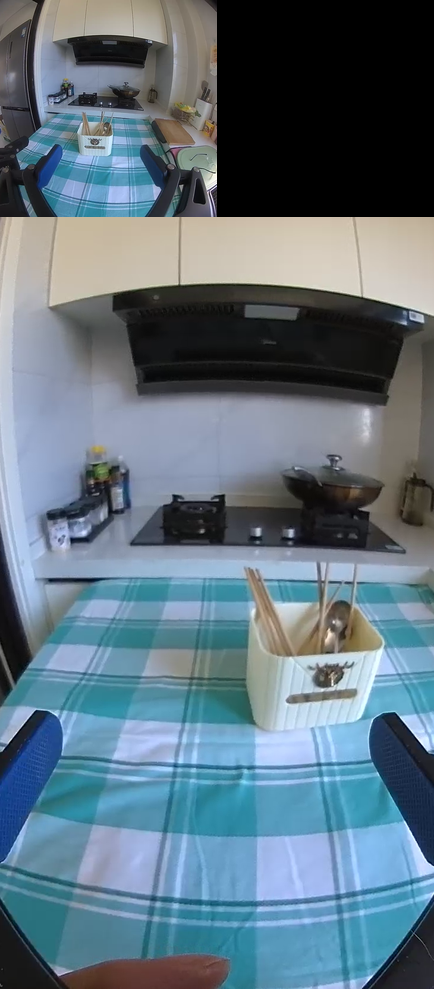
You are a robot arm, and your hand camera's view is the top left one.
Length of the straight line joining the spot at (145, 91) and the utensil holder at (95, 142)? Answer in a sentence.
That's roughly 45.8 inches.
I'm trying to figure out if the utensil holder at (95, 142) or the spot at (100, 34) is closer to the camera. Which? Tell me briefly.
The utensil holder at (95, 142), it seems.
between the spot at (162, 143) and the spot at (165, 169) which is further from camera
Answer in a sentence.
The spot at (162, 143) is more distant.
The spot at (40, 84) is it farther from camera than the spot at (64, 50)?
nope
